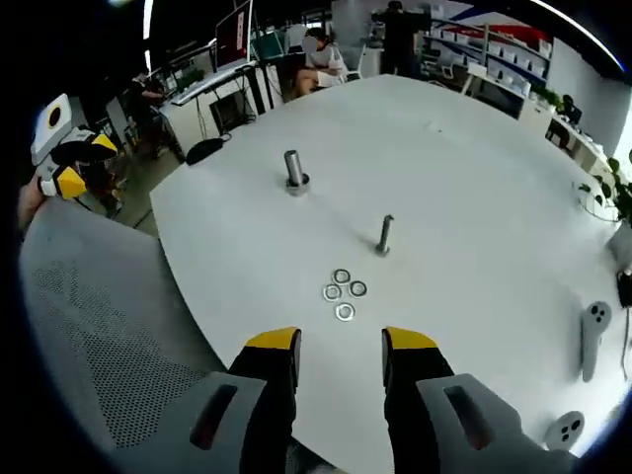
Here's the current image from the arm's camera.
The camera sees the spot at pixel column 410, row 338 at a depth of 0.086 m.
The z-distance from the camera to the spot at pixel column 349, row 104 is 0.508 m.
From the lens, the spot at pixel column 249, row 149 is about 0.395 m away.
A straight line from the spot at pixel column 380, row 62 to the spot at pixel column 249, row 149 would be 3.440 m long.
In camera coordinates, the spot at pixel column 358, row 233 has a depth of 0.245 m.
